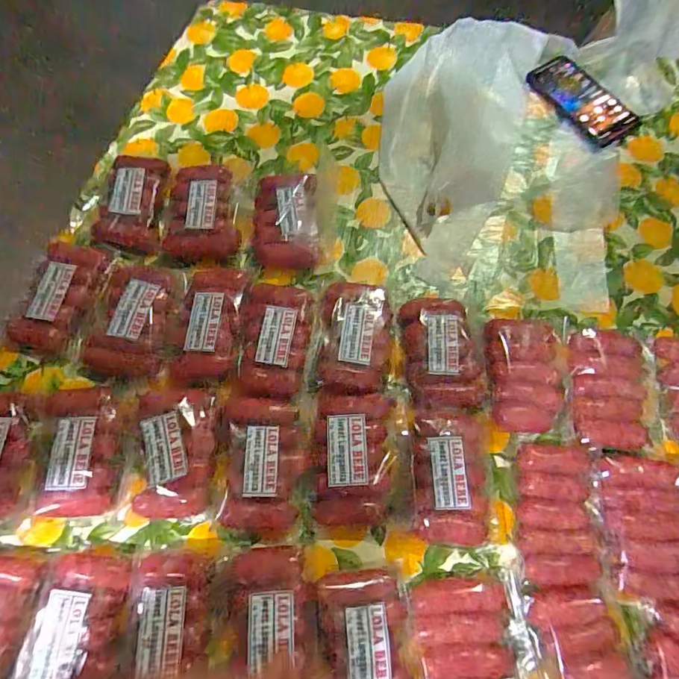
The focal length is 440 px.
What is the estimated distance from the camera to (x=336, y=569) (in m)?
0.431

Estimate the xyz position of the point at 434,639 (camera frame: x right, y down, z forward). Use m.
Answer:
(0.089, 0.279, 0.411)

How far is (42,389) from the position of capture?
0.493 metres

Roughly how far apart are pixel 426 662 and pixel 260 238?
47.9 cm

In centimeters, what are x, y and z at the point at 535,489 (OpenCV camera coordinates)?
(20.1, 15.5, 45.4)

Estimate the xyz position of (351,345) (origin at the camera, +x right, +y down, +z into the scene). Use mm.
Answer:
(14, 7, 497)

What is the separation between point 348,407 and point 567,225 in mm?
380

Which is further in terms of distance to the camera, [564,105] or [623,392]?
[564,105]

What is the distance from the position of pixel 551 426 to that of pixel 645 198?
36.8 centimetres

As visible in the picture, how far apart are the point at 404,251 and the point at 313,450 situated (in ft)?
0.919

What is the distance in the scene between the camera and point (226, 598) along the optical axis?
0.407m

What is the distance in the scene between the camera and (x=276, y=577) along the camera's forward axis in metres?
0.418

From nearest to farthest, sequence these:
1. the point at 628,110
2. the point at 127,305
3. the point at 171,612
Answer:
the point at 171,612 < the point at 127,305 < the point at 628,110

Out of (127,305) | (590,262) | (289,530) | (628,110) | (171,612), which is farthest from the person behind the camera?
(628,110)

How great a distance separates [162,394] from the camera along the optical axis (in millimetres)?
486

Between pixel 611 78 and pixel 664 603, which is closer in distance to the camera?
pixel 664 603

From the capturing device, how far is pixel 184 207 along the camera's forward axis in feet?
1.849

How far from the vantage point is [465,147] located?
555mm

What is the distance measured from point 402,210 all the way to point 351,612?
1.529 ft

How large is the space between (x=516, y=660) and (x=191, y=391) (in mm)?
414

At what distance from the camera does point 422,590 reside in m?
0.431

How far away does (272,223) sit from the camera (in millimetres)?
548

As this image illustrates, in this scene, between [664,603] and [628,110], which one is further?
[628,110]
